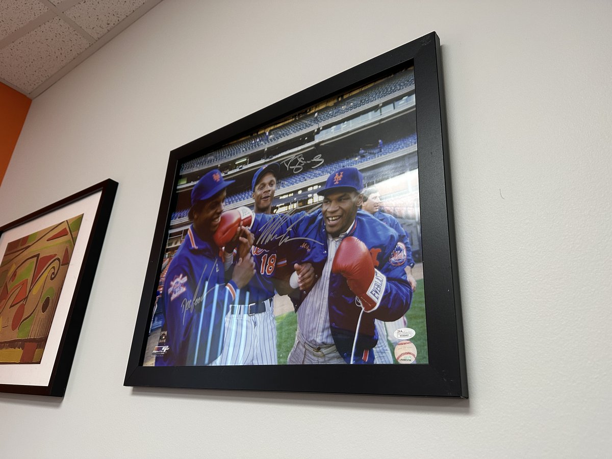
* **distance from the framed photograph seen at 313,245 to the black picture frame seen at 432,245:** 175 mm
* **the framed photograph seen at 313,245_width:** 518 mm
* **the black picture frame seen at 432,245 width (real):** 482 mm
